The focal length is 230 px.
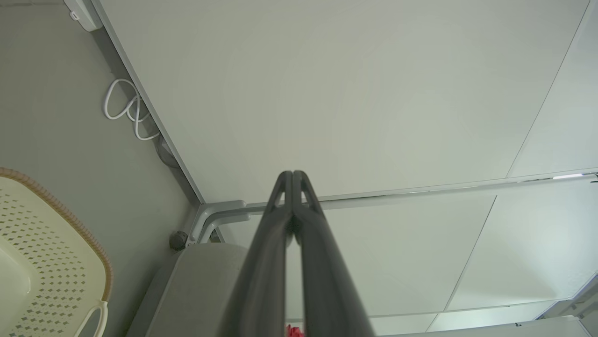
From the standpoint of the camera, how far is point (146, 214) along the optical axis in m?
0.718

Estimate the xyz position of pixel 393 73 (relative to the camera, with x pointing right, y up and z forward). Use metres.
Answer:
(0.259, 0.242, 0.630)

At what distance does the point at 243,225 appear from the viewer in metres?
1.031

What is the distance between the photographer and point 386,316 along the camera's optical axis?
5.068 feet

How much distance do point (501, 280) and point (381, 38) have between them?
1536mm

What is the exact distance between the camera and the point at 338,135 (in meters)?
0.746

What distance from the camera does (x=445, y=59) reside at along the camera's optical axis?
60.6 centimetres

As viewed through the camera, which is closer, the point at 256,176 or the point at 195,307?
the point at 195,307

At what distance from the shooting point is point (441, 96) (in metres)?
0.664

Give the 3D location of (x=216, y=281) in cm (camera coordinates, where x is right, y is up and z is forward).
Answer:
(-21.9, -31.5, 59.2)

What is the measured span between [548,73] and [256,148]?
2.933 feet

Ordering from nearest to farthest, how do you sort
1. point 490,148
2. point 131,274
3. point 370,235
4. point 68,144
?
point 68,144, point 131,274, point 490,148, point 370,235

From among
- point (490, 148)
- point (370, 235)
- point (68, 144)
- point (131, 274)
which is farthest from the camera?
point (370, 235)

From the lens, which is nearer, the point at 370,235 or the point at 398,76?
the point at 398,76

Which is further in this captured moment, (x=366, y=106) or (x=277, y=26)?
(x=366, y=106)

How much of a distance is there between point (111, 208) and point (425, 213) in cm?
109.2

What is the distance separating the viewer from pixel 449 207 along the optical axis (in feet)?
3.032

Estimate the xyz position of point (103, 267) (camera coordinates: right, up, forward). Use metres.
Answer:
(-0.353, -0.192, 0.395)

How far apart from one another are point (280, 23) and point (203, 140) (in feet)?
1.431

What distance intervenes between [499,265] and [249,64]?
1.544 m

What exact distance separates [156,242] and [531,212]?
147.2 centimetres

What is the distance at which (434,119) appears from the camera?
709mm

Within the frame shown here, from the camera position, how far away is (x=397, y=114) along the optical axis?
0.702m
